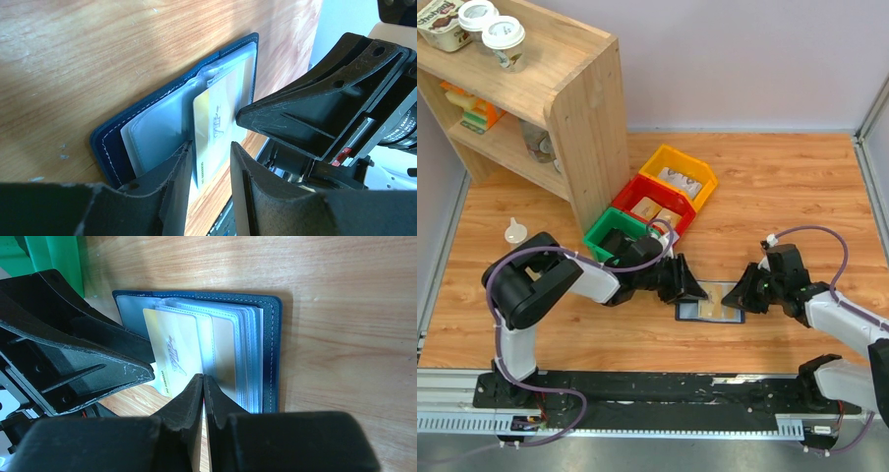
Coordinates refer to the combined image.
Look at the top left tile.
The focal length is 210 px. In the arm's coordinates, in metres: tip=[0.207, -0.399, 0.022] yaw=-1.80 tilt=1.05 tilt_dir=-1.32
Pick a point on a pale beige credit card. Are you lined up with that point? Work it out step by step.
Pale beige credit card: pixel (216, 123)
Where the gripper would land if lowered vertically: (202, 142)
Error right in the picture ~ 0.016 m
Error up in the picture ~ 0.009 m
Picture right, in the arm's axes = (cos(yaw), sin(yaw)) = (cos(-1.80), sin(-1.80)) = (-0.227, -0.974)
Picture up, in the arm's axes = (-sin(yaw), cos(yaw)) = (0.974, -0.227)
Move = error right * picture right + error up * picture up = 0.016 * (-0.227, -0.974) + 0.009 * (0.974, -0.227) = (0.005, -0.018) m
Goal = tip + move = (0.207, -0.399) + (0.005, -0.018) = (0.212, -0.417) m
Length of the move = sqrt(0.005**2 + (-0.018)**2) = 0.019 m
Lined up (within 0.02 m)? 0.019 < 0.02, so yes
